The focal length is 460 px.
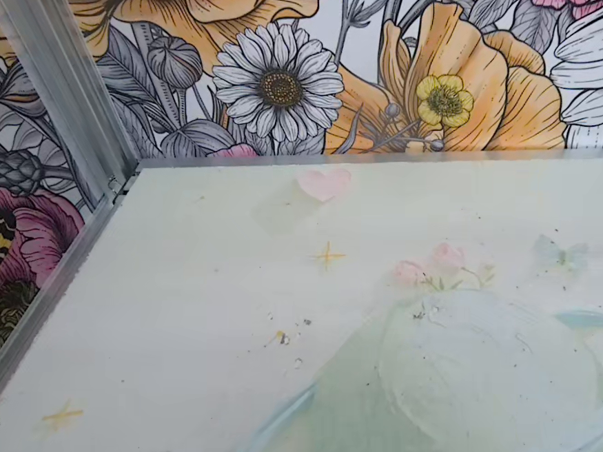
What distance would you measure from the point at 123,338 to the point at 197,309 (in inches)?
2.05

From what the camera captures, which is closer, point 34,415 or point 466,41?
point 34,415

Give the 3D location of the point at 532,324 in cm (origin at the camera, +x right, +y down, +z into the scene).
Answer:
(16.9, 6.8, 31.2)

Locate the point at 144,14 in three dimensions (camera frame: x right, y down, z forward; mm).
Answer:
(-141, -188, 487)

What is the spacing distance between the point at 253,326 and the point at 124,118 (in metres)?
0.31

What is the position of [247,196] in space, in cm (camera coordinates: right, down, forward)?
(-4.7, -2.7, 48.1)

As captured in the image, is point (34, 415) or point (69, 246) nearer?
point (34, 415)

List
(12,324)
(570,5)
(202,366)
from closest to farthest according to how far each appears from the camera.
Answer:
1. (202,366)
2. (570,5)
3. (12,324)

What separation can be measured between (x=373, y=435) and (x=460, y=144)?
33.1cm

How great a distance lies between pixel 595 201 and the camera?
0.39 meters

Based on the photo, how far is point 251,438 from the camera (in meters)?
0.30

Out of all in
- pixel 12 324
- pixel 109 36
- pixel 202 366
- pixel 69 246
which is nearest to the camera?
pixel 202 366

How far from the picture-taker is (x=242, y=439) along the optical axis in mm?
304

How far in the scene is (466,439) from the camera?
268mm

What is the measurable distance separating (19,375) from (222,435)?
15.7 centimetres

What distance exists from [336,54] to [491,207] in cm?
21.0

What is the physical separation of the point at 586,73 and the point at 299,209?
319 mm

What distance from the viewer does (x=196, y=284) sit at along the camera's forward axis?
1.342 ft

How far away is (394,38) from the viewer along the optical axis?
44.5 centimetres

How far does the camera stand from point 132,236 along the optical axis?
1.529ft

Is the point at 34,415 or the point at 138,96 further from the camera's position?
the point at 138,96

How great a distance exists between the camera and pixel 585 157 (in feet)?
1.45

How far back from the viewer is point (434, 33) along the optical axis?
43.3 centimetres
